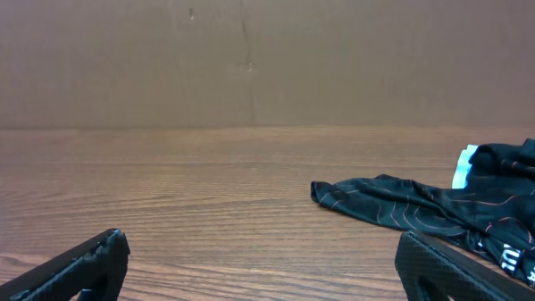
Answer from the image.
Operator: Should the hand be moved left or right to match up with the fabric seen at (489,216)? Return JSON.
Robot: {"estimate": "right"}
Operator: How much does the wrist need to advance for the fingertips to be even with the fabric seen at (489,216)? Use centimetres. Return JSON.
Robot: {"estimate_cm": 18.0}
